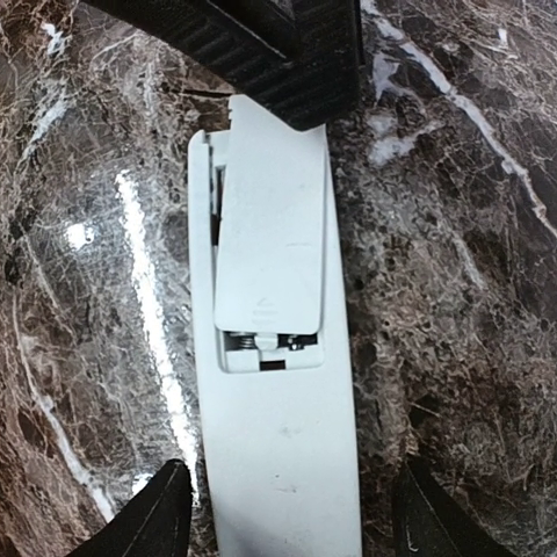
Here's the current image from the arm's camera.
How would you describe where the remote control @ 281,454 is, relative to the fingers, on all three gripper axes, in m?
left by 0.003 m, up by 0.016 m, back by 0.004 m
